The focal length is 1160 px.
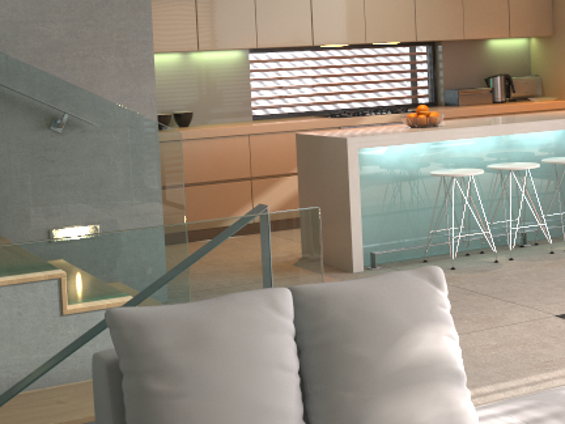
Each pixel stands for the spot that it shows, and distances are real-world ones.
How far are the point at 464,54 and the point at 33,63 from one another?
5.42 meters

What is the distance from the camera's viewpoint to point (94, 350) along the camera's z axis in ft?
11.4

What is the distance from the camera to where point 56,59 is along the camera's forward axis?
6793 mm

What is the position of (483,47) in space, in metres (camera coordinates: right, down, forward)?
(1.97, -1.61, 11.15)

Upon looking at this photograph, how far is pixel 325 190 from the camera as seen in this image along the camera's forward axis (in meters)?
8.01

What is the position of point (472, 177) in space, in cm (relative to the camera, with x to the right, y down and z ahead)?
(129, -23, 776)

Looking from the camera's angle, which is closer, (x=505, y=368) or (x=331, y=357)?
(x=331, y=357)

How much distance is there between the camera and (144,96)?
23.1ft

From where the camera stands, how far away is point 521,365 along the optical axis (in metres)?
5.30

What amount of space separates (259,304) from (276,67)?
761 centimetres

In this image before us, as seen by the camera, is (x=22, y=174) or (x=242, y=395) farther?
(x=22, y=174)

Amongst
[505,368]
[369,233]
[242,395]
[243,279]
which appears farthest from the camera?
[369,233]

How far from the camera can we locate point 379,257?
315 inches

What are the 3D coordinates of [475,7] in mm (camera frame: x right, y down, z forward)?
(1802, -1912, 10609)

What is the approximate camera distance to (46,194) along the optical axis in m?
5.51

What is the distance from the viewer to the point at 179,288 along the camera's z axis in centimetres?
356

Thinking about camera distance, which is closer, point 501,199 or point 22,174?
point 22,174

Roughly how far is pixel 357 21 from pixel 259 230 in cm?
674

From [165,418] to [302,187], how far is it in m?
5.59

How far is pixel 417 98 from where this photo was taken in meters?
11.1

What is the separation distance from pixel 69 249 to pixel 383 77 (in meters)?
7.77

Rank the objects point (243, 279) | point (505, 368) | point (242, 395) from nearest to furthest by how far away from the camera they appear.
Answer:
point (242, 395) < point (243, 279) < point (505, 368)

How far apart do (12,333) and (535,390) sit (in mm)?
2433
